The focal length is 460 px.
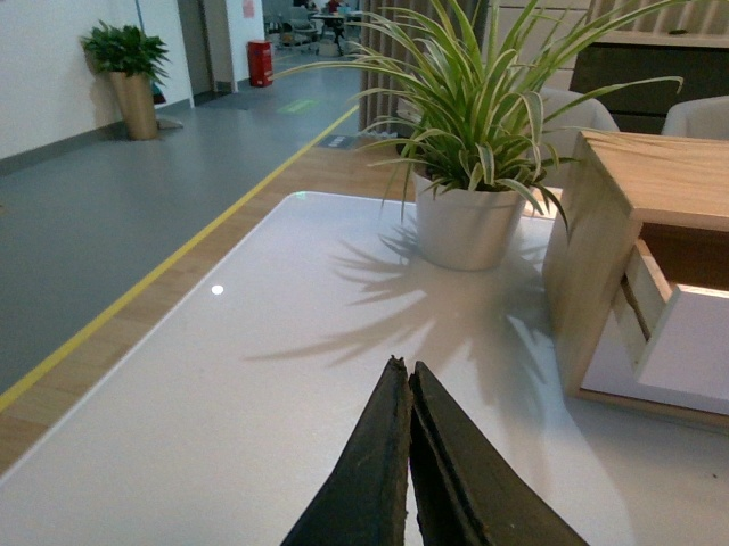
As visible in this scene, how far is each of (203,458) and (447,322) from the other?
1.057 ft

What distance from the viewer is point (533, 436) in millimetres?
425

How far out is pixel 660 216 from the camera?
0.348 meters

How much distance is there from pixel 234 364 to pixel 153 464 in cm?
13.5

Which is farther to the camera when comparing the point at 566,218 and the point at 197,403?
the point at 566,218

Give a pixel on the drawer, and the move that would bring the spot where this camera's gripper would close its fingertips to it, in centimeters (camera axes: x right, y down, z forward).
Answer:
(684,342), offset (19.7, 2.0, 18.8)

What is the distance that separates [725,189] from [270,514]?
471 millimetres

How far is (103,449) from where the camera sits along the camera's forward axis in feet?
1.316

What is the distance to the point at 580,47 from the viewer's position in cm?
54.3

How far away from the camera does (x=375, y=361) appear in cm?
51.3

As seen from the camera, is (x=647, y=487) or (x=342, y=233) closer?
(x=647, y=487)

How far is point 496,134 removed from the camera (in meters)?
0.575

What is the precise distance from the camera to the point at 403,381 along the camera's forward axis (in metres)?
0.090

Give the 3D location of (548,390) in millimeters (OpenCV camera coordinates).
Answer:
(194, 117, 476)

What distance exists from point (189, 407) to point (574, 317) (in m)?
0.398

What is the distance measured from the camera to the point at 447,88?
58.3cm

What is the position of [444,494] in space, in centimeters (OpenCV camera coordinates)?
(1.3, 3.3, 7.0)

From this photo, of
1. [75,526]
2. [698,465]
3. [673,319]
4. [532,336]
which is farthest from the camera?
[532,336]
